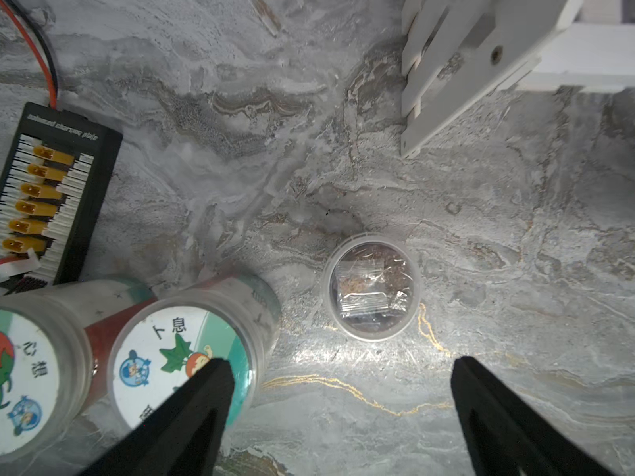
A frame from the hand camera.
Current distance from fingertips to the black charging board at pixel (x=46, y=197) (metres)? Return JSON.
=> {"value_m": 0.269}
